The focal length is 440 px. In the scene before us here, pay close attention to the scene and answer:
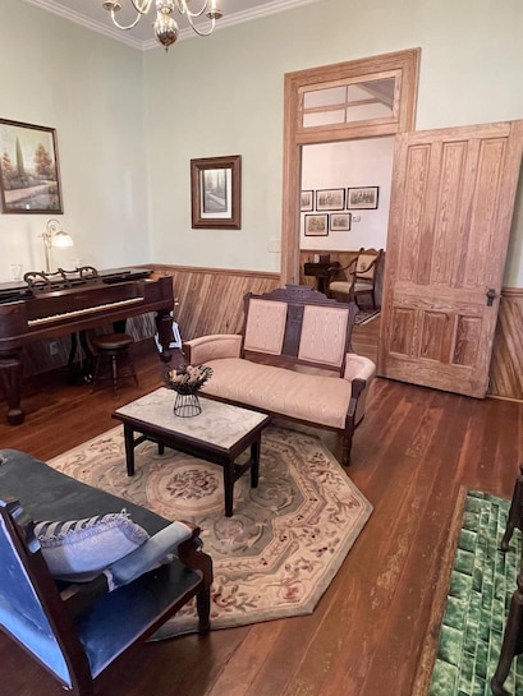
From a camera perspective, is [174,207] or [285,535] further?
[174,207]

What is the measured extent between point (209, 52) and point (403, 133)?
230cm

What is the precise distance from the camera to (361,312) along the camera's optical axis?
713cm

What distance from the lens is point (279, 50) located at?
4168mm

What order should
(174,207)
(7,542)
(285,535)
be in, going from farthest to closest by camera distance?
1. (174,207)
2. (285,535)
3. (7,542)

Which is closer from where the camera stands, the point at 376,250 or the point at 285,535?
the point at 285,535

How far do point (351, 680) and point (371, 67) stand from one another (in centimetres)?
428

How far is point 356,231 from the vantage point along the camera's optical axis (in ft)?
25.9

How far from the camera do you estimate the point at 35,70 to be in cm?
378

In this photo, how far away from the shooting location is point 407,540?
224cm

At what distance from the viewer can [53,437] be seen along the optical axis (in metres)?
3.06

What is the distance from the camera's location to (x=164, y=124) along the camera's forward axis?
495cm

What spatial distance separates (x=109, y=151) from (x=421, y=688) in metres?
5.03

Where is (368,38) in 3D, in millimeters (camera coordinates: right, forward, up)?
(912, 3787, 2685)

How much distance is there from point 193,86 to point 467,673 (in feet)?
17.1

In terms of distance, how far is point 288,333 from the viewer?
3.52 m

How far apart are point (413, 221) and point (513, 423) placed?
5.82ft

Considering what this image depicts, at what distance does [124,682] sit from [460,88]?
4347 millimetres

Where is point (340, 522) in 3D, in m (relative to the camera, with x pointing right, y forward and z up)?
(0.39, 2.33, -0.88)

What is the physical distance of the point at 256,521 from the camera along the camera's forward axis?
2.31 meters

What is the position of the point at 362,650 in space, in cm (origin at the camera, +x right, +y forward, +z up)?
(35, 169, -109)

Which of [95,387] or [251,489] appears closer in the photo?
[251,489]

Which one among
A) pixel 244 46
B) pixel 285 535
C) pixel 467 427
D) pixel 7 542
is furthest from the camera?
pixel 244 46
